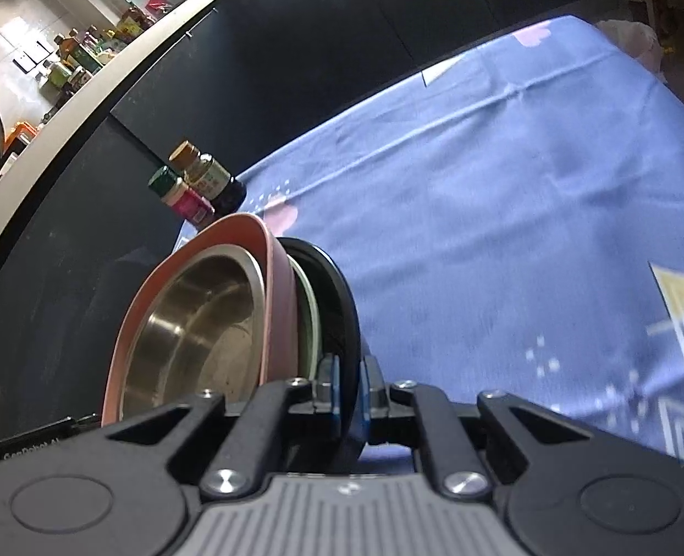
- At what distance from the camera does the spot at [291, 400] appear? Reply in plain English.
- Close to 97mm.
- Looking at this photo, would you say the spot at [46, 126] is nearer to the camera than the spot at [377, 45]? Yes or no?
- Yes
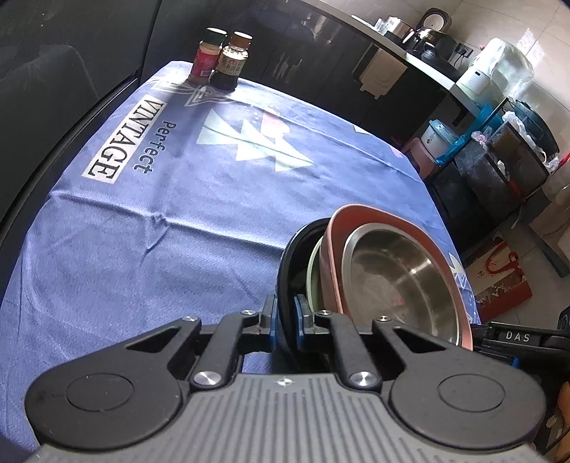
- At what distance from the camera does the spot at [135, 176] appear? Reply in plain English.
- Close to 221mm.
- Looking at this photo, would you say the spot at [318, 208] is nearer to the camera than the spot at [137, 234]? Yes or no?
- No
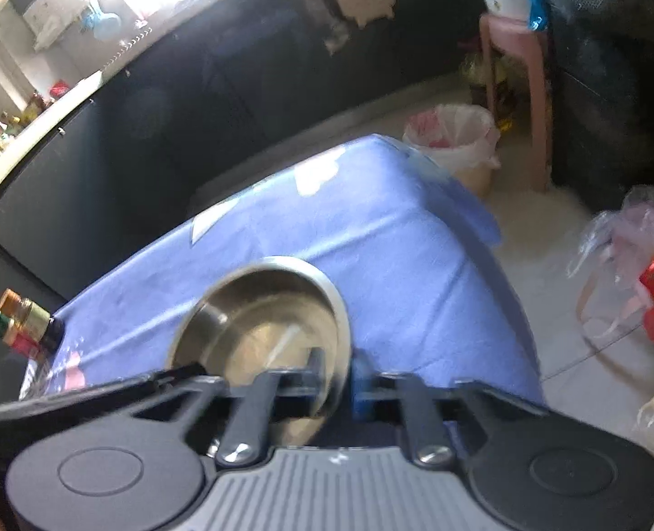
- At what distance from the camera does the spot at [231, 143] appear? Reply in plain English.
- Close to 1287mm.
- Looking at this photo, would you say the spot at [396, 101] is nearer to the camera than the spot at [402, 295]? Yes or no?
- No
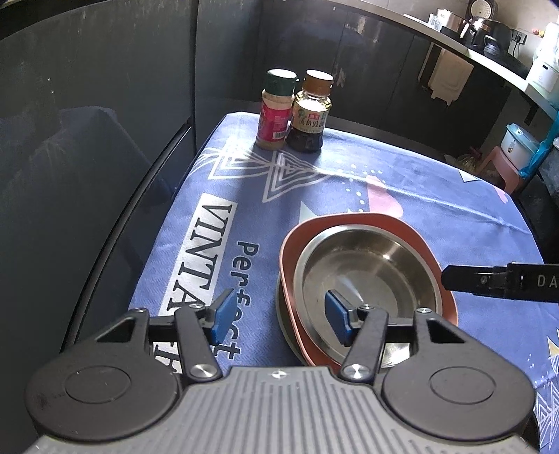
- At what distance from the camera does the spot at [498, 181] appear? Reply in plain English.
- Close to 832mm.
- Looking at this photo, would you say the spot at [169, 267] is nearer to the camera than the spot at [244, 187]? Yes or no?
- Yes
